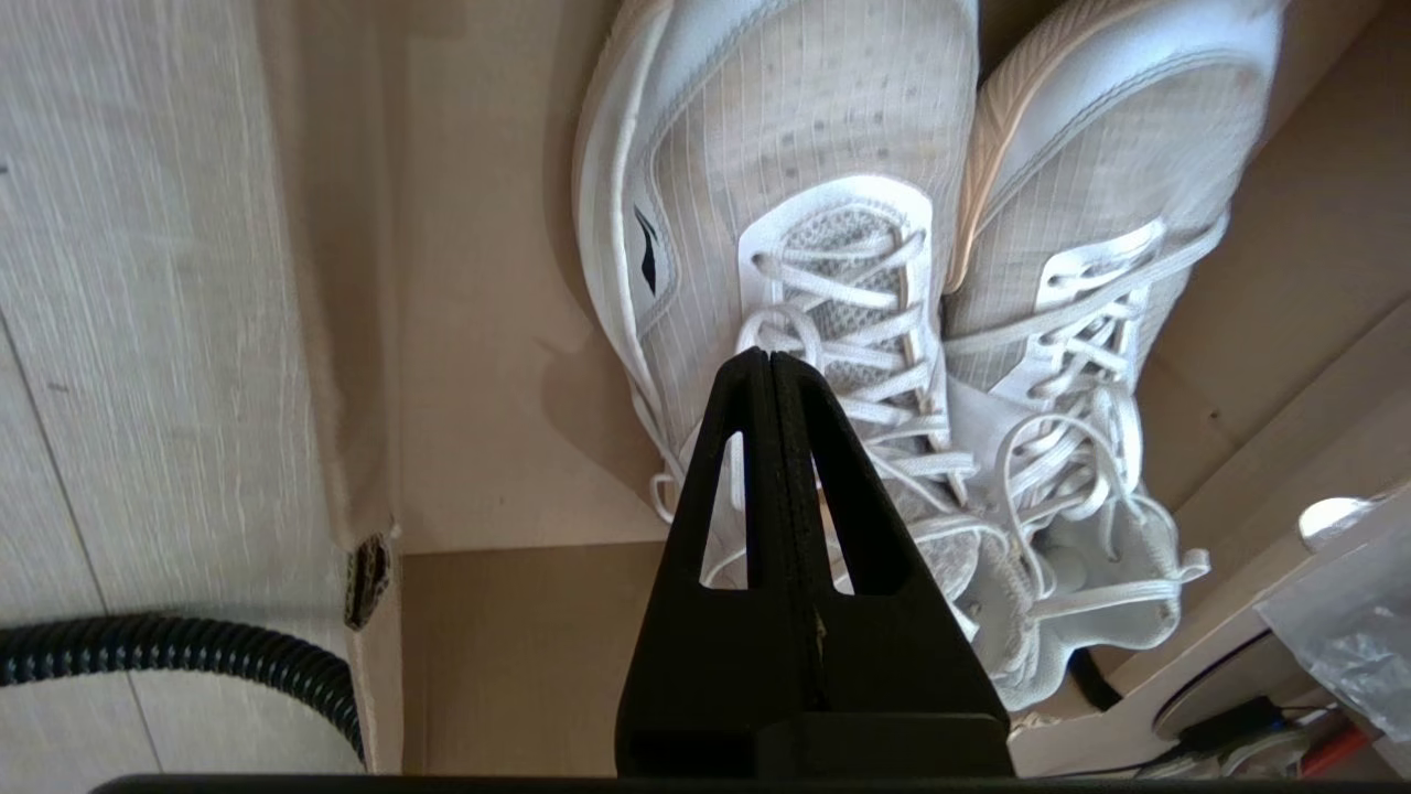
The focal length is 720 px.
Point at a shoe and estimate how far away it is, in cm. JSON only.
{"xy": [776, 125], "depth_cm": 14.3}
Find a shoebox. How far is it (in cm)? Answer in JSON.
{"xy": [492, 461], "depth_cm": 30.3}
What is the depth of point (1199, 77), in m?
0.160
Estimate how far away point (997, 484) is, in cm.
19.9
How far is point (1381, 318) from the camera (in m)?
0.215
